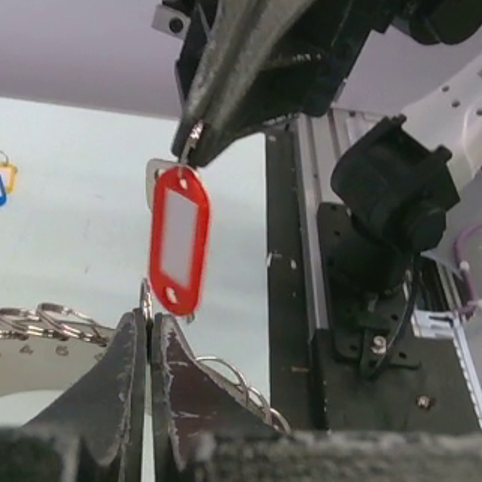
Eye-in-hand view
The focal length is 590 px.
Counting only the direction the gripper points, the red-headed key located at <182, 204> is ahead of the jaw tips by 39 mm.
